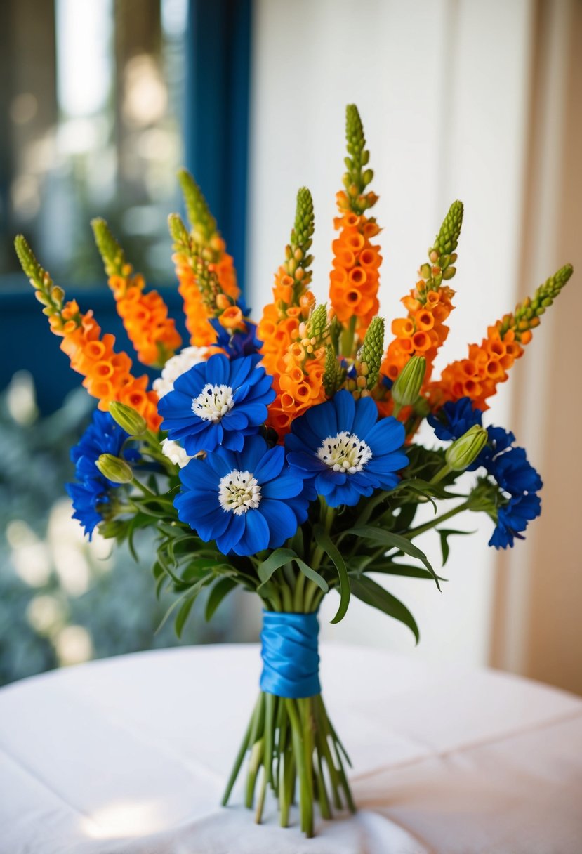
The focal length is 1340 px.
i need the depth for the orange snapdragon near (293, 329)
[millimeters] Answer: Roughly 810 millimeters.
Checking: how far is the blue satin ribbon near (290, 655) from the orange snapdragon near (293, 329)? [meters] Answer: I'd say 0.207 meters.
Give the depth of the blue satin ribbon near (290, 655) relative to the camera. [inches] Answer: Roughly 33.3 inches from the viewpoint.
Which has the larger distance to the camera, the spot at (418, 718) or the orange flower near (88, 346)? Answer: The spot at (418, 718) is more distant.
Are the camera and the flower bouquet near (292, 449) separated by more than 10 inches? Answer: yes
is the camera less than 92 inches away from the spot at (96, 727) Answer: yes
